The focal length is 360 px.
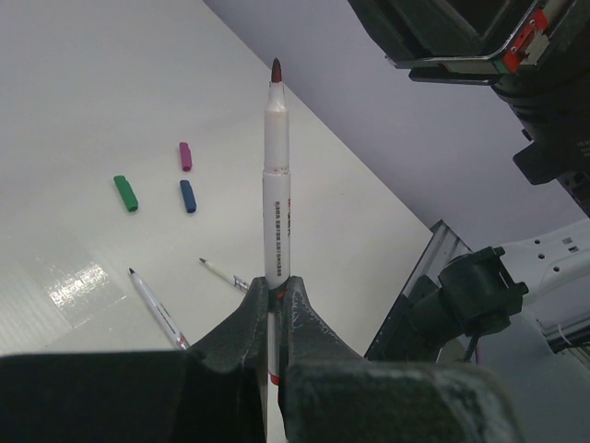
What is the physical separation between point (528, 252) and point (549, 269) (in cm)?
2.6

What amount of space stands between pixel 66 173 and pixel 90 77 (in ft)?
0.563

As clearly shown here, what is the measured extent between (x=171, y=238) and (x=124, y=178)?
0.268ft

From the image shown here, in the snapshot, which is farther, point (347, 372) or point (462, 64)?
point (462, 64)

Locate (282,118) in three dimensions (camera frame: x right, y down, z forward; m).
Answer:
(-0.006, -0.035, 0.119)

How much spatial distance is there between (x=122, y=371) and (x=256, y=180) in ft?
1.589

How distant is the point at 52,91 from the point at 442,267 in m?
0.626

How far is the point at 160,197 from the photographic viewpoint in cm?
40.4

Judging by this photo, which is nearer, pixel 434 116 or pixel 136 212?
pixel 136 212

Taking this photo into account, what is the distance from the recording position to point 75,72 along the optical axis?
44.7 centimetres

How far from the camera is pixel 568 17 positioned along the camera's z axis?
0.120 metres

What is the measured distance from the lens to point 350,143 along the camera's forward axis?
763mm

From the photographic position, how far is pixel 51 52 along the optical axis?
1.467 ft

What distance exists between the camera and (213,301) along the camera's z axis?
1.187ft

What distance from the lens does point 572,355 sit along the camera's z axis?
708 mm

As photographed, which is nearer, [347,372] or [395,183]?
[347,372]

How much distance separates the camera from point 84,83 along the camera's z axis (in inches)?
17.47

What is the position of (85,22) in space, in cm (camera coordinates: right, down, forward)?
(-31.3, -29.4, 51.7)

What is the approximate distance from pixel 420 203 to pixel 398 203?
0.069m

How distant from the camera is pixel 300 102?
0.732 m

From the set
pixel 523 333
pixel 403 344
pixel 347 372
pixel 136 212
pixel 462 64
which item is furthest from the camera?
pixel 523 333

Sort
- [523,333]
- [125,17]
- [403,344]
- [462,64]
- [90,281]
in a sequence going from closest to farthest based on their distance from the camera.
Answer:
[462,64], [90,281], [403,344], [125,17], [523,333]

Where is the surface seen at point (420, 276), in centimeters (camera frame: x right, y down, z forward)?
(19.6, 8.4, 58.1)
